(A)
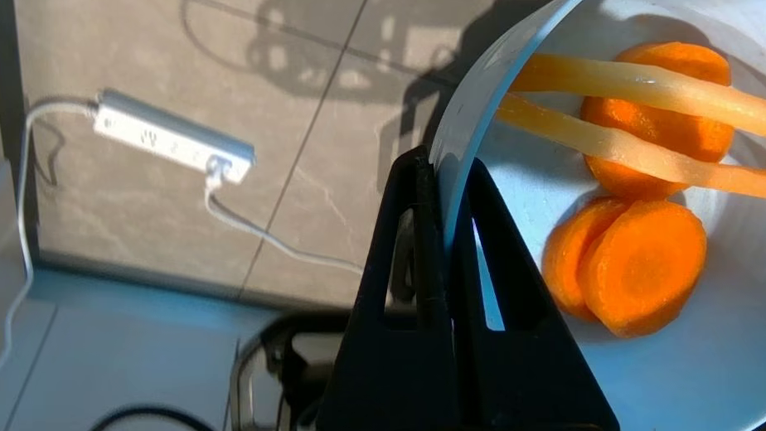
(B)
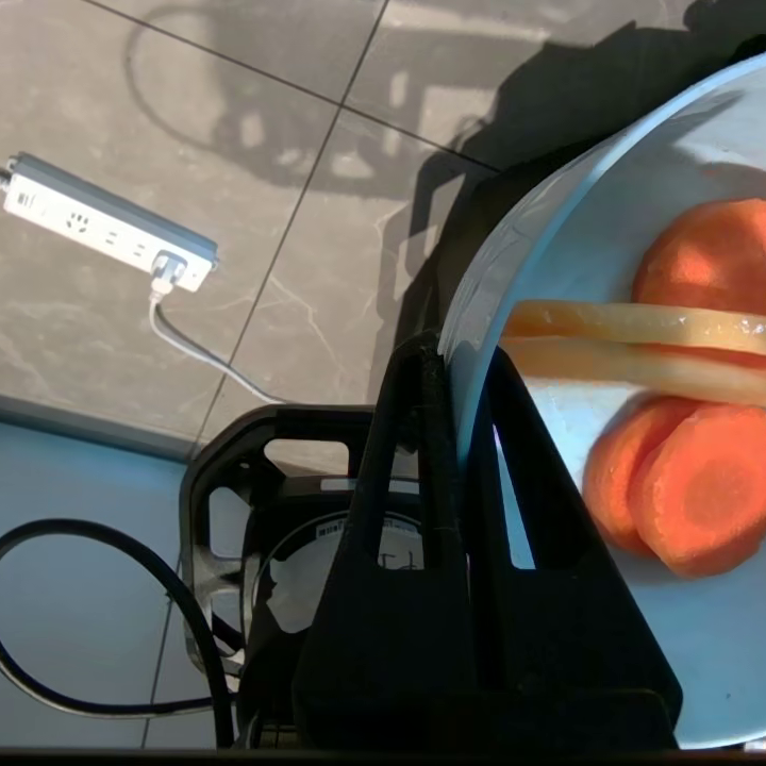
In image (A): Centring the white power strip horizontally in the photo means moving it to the right.
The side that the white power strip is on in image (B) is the left.
